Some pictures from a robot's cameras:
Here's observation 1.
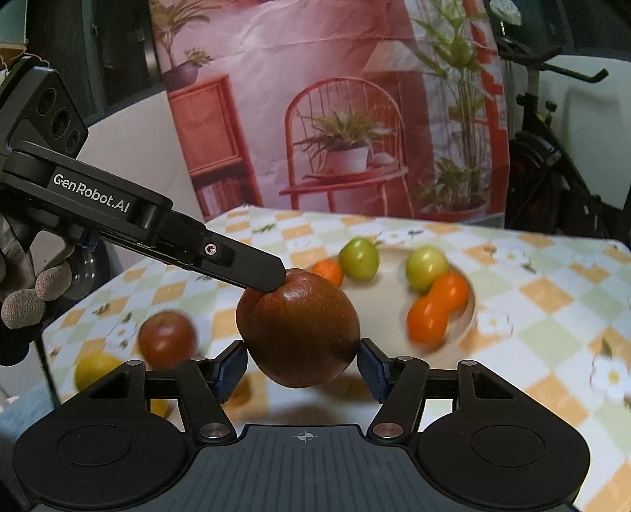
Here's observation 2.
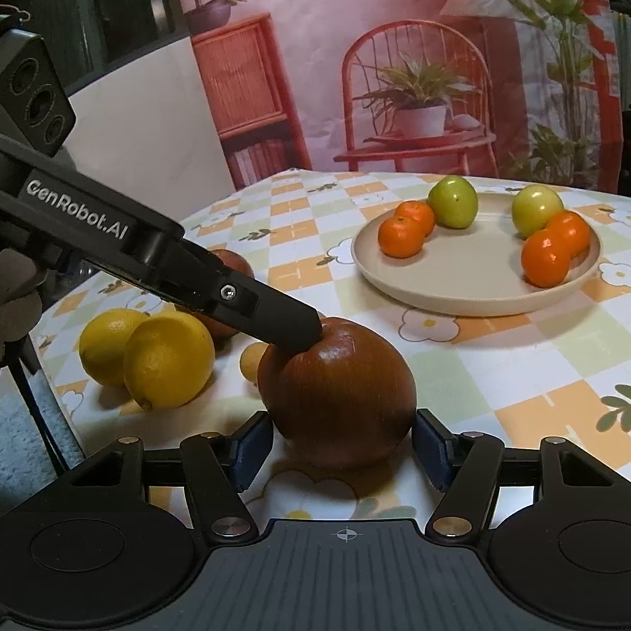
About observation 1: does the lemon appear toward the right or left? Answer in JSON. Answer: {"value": "left"}
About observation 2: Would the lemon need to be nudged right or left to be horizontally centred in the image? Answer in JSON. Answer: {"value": "right"}
